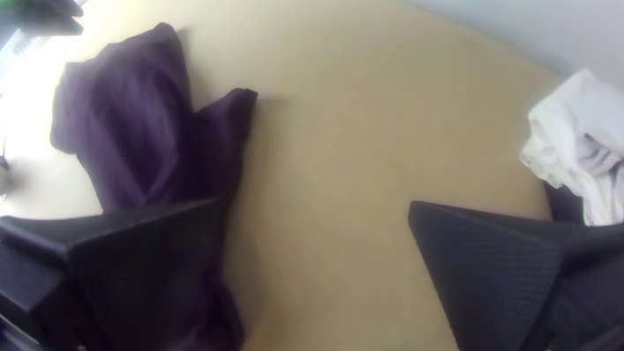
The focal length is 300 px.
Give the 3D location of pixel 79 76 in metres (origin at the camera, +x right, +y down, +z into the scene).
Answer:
(-0.362, -0.137, 0.348)

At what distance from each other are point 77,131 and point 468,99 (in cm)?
54.7

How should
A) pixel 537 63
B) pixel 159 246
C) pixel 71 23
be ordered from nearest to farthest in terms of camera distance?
1. pixel 159 246
2. pixel 71 23
3. pixel 537 63

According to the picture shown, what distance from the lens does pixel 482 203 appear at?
1.036ft

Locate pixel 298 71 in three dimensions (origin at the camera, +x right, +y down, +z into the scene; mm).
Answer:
(-18, -140, 395)

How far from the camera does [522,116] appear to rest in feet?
1.159

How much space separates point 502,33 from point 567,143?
1.151 ft

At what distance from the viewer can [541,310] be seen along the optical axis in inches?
1.77

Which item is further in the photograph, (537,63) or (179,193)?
(537,63)

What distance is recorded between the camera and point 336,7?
44.4 centimetres

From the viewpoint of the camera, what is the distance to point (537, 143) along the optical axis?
0.299 m

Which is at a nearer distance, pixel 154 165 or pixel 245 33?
pixel 154 165

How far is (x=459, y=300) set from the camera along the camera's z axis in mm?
77

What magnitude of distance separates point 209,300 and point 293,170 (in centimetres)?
16.9

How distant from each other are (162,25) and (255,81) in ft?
0.711

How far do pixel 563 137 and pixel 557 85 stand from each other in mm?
218

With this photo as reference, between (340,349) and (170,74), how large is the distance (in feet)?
1.301

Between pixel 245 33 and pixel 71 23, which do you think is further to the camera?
pixel 245 33

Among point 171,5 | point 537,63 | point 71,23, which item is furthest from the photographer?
point 171,5

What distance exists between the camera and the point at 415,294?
0.287m

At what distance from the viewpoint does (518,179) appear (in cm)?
32.2

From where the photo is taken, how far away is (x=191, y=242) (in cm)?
8.8

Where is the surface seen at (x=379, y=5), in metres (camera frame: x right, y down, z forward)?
(0.115, -0.283, 0.443)
